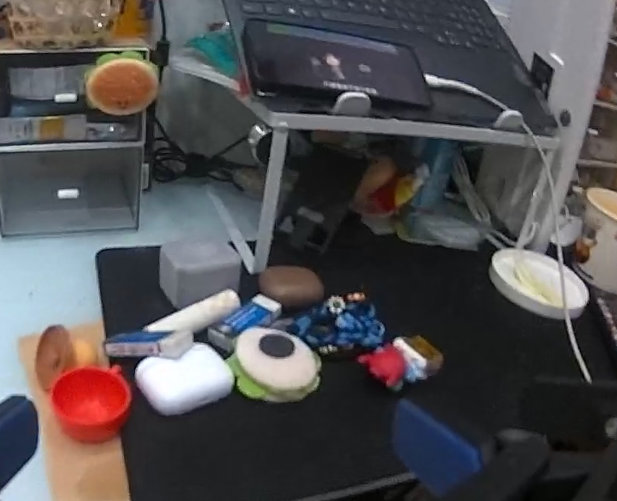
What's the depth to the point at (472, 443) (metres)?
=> 0.099 m
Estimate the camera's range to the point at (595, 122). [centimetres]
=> 72.9 cm
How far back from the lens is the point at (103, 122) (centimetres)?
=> 47.7 cm
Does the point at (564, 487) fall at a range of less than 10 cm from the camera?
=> yes
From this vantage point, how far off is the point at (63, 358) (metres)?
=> 0.318 m
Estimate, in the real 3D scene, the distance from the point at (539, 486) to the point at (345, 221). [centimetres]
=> 54.6 cm
